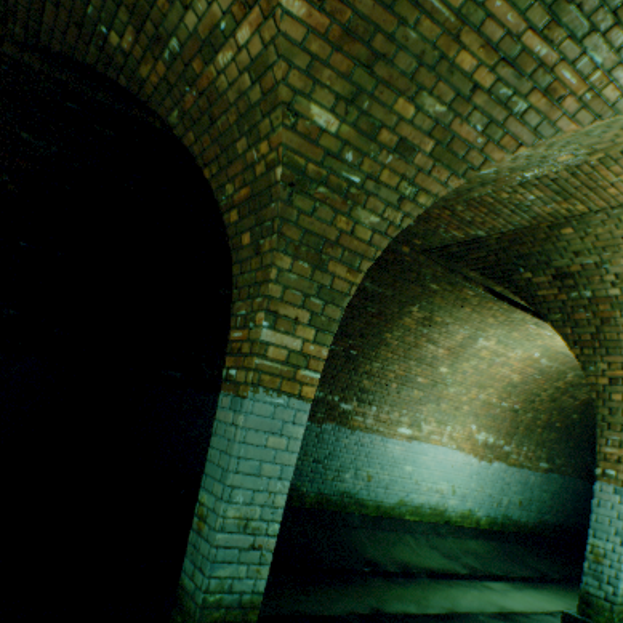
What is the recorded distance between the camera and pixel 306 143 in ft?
10.2

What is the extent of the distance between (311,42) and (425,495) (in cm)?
975

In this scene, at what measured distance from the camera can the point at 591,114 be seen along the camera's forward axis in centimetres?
345

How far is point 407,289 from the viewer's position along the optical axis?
28.3ft

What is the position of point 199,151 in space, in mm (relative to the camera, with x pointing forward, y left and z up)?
(3943, 818, 1136)

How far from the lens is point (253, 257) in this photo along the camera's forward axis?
3.45 m

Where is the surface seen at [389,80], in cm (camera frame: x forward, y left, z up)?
(308, -45, 127)

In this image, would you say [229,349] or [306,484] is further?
[306,484]

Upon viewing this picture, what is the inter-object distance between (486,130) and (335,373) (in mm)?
6490

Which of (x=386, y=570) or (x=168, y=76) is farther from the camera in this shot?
(x=386, y=570)

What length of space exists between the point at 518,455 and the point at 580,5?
37.1ft

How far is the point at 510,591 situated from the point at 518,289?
600 centimetres

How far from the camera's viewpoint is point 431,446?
35.3 ft

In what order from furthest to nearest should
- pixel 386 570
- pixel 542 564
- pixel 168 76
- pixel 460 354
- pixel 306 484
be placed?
pixel 542 564, pixel 460 354, pixel 306 484, pixel 386 570, pixel 168 76

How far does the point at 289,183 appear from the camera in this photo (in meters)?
3.15

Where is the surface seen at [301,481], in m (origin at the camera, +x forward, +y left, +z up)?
(9.02, 0.17, -3.14)

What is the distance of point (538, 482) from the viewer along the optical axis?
1271cm

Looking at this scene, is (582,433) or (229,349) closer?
(229,349)

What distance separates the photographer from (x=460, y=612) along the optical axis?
6.63m

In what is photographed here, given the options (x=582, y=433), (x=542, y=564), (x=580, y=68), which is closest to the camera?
(x=580, y=68)

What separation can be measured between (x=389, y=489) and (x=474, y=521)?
2.85 m

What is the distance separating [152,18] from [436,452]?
9561 mm

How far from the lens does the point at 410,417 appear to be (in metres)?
10.4
